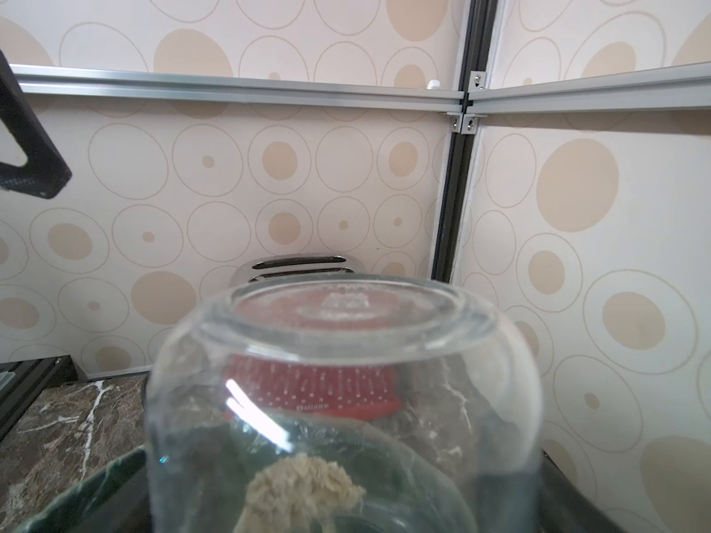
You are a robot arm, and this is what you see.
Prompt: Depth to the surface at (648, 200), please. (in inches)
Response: It's roughly 12.1 inches from the lens.

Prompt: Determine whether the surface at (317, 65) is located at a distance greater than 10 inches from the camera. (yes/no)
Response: Yes

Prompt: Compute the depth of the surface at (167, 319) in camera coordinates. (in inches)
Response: I'd estimate 21.6 inches.

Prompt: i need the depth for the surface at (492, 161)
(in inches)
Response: The camera is 19.9 inches from the surface at (492, 161).

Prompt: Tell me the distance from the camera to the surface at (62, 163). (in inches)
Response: Maybe 5.0 inches.

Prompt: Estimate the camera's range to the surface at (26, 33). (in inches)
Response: 14.1 inches or so.

